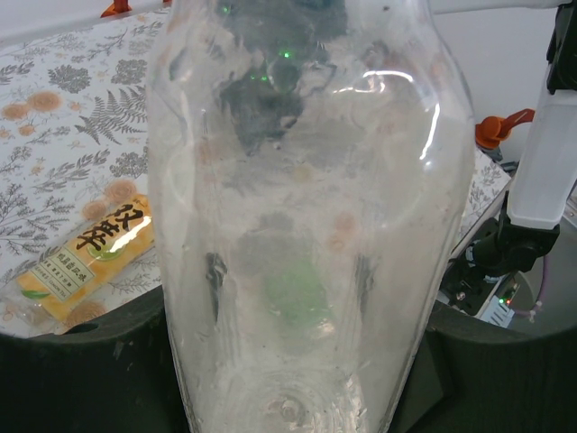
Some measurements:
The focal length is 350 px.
### How far away from the viewer does pixel (155, 404) sit?
78 mm.

### How far is pixel (117, 48) from me, looking through this camera?
607 mm.

### what's the real distance pixel (155, 404) to pixel (529, 228)
509 mm.

### Tell me whether pixel (555, 163) is closer to the camera than pixel (498, 135). (Y/N)
Y.

